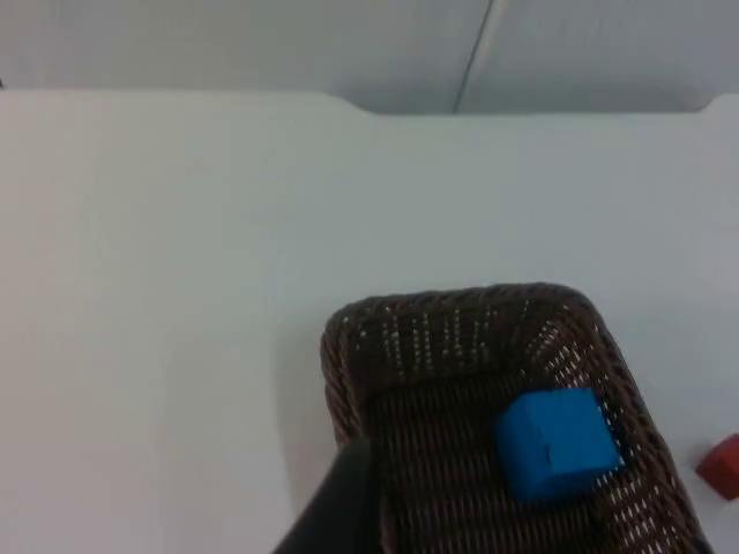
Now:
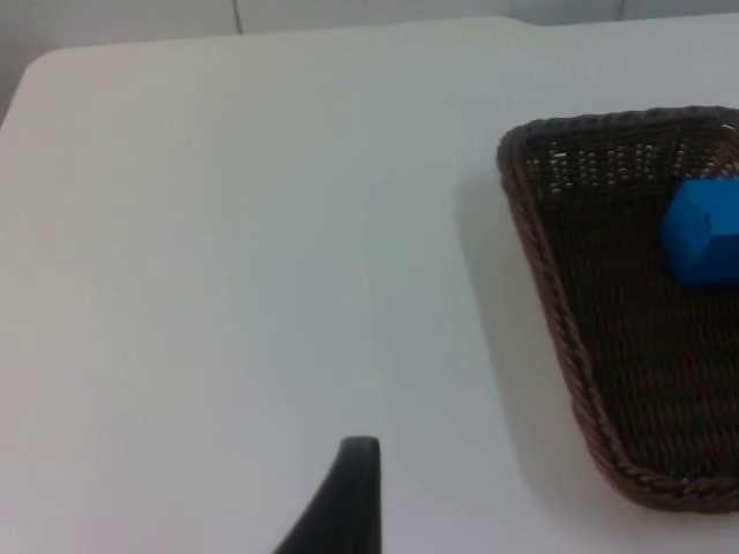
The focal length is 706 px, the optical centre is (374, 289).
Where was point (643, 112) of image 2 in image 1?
[483, 290]
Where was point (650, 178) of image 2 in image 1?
[486, 353]
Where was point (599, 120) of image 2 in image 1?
[437, 298]
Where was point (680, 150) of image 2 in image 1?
[518, 327]
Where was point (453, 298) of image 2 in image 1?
[263, 521]
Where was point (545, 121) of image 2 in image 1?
[379, 300]
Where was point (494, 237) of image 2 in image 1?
[315, 424]
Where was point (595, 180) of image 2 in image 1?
[429, 357]
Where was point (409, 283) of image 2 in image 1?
[209, 500]
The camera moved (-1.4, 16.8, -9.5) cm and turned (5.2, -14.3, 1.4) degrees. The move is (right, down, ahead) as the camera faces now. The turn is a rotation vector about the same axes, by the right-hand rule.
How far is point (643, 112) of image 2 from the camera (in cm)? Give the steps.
In image 1: (483, 290)
Lens distortion: small
Without the rotation = (483, 290) rotated by (-5.2, 14.3, -1.4) degrees = (677, 352)
Disparity in y = 352 - 112 = 240 px
Pixels from centre = 352 - 289 = 63 px
Depth = (focal length * move down - pixels from centre * move ahead) / disparity = (706 * 16.8 - 63 * (-9.5)) / 240 = (11860.8 - (-598.5)) / 240 = 12459.3 / 240 = 51.9 cm
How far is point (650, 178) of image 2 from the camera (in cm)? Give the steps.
In image 1: (486, 353)
Lens distortion: small
Without the rotation = (486, 353) rotated by (-5.2, 14.3, -1.4) degrees = (684, 421)
Disparity in y = 421 - 178 = 243 px
Pixels from centre = 421 - 289 = 132 px
Depth = (focal length * move down - pixels from centre * move ahead) / disparity = (706 * 16.8 - 132 * (-9.5)) / 243 = (11860.8 - (-1254)) / 243 = 13114.8 / 243 = 54.0 cm
